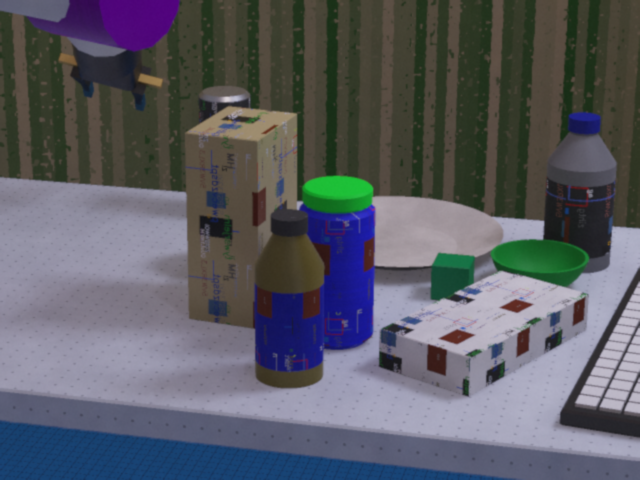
Estimate the camera's range to the box near x=482, y=332. Round it. Say it as you would aloud. Five feet
Depth order question: does the point at x=595, y=159 come after the point at x=307, y=378 going away from the camera? True or false? True
how far is the point at x=197, y=11 from the box near x=482, y=332 in real life
Round it. Say it as you would aloud. Eight feet
Which is further off, the point at x=453, y=52 or the bottle near x=289, y=305? The point at x=453, y=52
what is distance of the jar near x=344, y=255 to the camera
Round it. Say it as you would aloud. Five feet
